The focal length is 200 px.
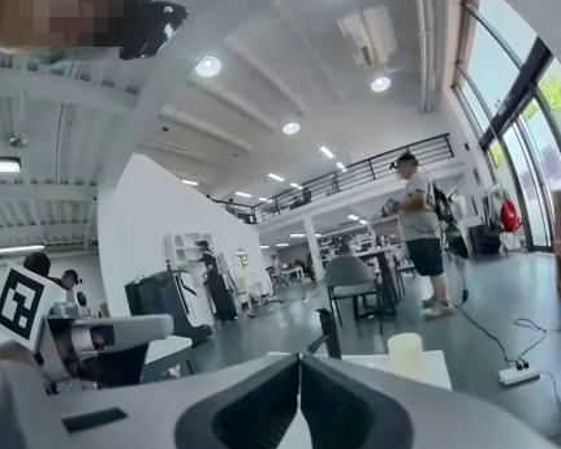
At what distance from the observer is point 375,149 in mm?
6016

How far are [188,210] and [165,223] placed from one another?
2.334 ft

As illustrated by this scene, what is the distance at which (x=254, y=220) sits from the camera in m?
8.21

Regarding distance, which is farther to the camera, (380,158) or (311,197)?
(311,197)

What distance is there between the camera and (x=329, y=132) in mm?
6925

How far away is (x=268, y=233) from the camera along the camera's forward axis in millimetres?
7852

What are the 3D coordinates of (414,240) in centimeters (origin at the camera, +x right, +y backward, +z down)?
(129.5, -165.1, 11.5)

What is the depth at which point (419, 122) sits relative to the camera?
5211 millimetres

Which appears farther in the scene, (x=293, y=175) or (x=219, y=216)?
(x=293, y=175)

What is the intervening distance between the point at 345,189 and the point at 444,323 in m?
5.45

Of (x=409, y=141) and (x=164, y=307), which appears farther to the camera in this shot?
(x=409, y=141)

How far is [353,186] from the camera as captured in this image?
6.09m

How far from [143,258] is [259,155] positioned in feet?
21.95

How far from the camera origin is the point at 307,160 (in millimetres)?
8145

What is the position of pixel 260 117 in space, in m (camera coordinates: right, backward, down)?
(-0.729, -6.750, -3.779)

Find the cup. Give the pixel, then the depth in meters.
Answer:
[405,354], 0.336 meters

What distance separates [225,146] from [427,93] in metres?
7.26

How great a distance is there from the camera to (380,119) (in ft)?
19.38
